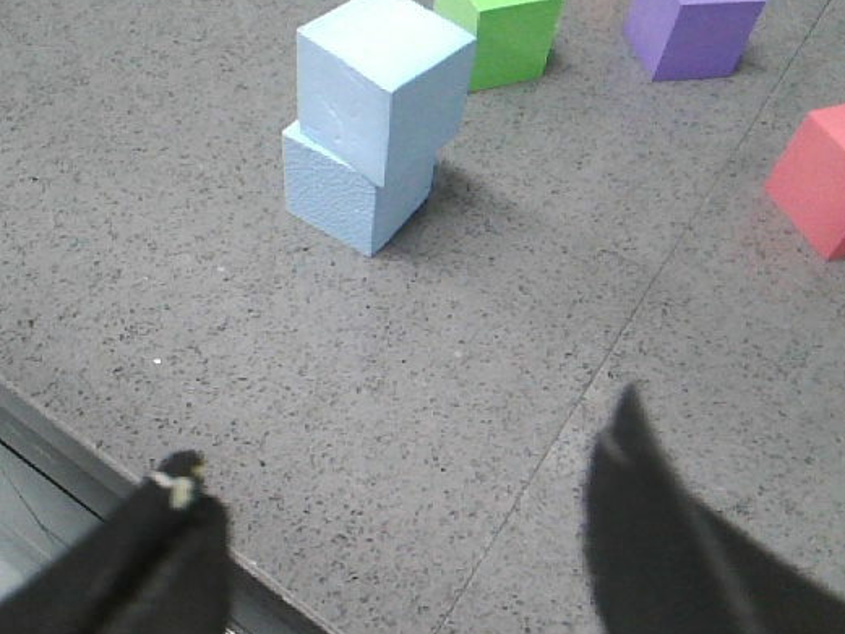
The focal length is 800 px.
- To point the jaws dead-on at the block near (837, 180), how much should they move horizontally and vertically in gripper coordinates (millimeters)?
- 242 millimeters to the right, then 31 millimeters down
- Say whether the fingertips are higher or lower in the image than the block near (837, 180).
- lower
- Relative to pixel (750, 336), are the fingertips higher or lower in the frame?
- lower
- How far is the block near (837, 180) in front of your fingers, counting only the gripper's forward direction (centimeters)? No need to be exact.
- 34 centimeters
